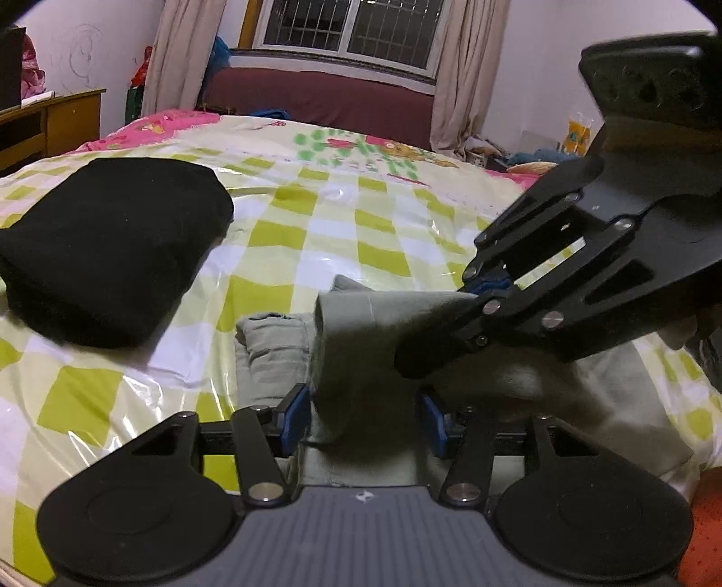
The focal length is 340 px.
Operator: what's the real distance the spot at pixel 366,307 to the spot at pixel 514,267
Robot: 7.4 cm
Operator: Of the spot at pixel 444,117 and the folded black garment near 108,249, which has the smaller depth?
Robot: The folded black garment near 108,249
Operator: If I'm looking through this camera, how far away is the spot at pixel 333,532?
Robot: 4.7 cm
